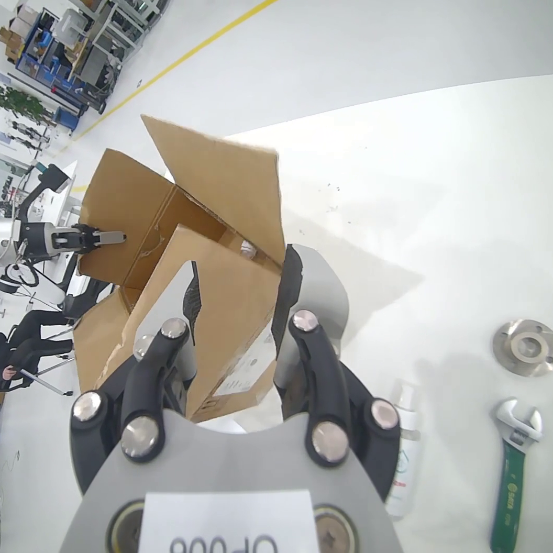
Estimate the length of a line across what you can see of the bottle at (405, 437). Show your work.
Physical size ≈ 14.2 cm
Edges: (401, 518), (408, 382)
Size in the image = √((408 − 401)² + (518 − 382)²) = 136 px
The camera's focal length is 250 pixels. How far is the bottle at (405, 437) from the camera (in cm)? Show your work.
Distance from the camera = focal length × physical size / size in the image = 250 × 14.2 / 136 = 26.1 cm
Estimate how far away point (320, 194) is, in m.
0.44
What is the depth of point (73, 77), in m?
4.50
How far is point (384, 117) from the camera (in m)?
0.39
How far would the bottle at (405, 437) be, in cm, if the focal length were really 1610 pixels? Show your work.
Distance from the camera = focal length × physical size / size in the image = 1610 × 14.2 / 136 = 168.1 cm
